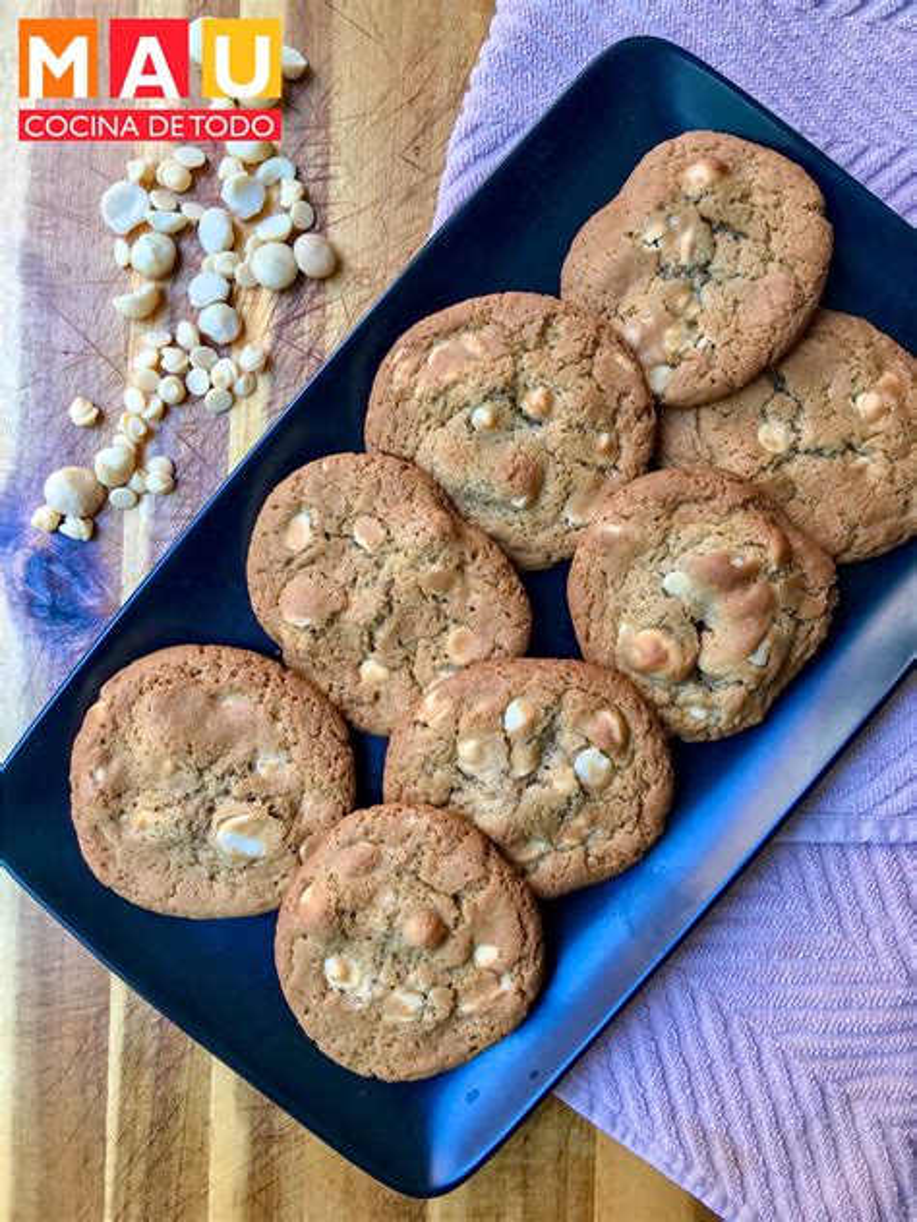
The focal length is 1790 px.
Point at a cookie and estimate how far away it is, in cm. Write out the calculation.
Location: (517, 416)
Opposite edges: (393, 350), (629, 478)
Span in pixels = √((629 − 393)² + (478 − 350)²) = 268 px
Actual span ≈ 7.8 cm
Depth = focal length × actual span ÷ span in pixels = 1790 × 7.8 ÷ 268 = 52.1 cm
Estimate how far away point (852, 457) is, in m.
0.525
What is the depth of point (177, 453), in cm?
56.5
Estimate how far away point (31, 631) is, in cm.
56.6
